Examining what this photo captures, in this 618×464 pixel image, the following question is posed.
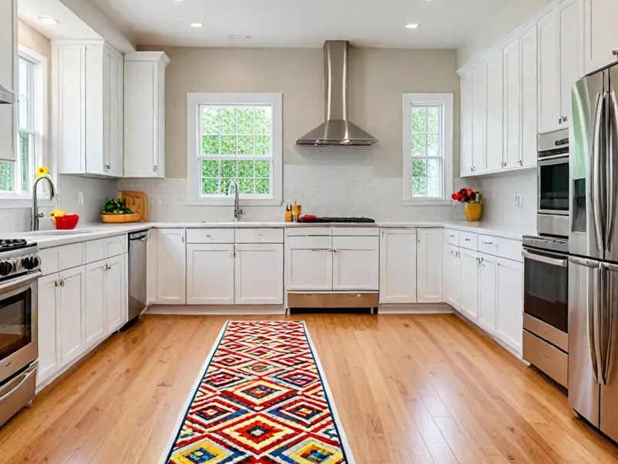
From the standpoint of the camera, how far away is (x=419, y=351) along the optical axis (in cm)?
411

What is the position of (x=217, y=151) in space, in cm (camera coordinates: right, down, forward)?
(-103, -90, 595)

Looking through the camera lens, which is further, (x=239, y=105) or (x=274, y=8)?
(x=239, y=105)

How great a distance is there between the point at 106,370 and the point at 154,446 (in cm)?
132

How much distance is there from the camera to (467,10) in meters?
4.84

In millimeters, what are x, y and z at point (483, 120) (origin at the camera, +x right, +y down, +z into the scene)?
(1673, -1067, 5144)

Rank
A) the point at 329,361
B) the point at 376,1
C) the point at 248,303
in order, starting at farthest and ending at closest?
the point at 248,303
the point at 376,1
the point at 329,361

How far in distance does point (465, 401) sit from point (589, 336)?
0.79 meters

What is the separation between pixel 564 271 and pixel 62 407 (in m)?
2.91

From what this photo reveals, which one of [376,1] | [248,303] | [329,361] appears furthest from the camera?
[248,303]

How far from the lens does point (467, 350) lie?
4.15 meters

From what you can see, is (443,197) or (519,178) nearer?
(519,178)

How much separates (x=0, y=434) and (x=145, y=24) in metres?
3.95

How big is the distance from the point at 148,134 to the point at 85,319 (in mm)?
2476

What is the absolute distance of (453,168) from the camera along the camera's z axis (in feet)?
19.5

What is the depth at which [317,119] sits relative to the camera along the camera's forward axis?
19.4ft

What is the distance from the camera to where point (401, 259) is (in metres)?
5.47

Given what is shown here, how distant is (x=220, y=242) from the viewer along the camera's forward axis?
5312mm

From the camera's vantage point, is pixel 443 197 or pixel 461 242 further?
pixel 443 197

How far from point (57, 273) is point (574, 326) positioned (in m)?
2.99

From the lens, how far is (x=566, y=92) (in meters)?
3.46

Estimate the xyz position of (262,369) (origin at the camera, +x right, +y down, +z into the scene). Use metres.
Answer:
(-0.32, 0.93, 3.57)

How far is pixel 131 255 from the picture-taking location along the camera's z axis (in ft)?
15.5
